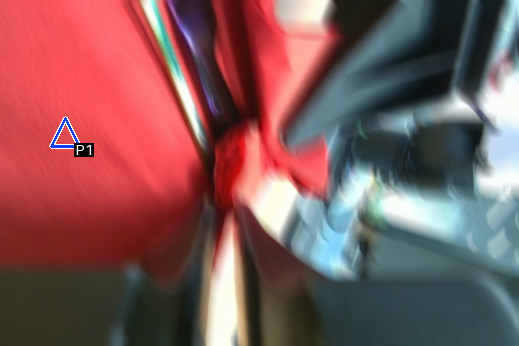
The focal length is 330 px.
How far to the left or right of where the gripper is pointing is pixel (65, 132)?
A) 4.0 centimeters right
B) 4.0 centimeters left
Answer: B)
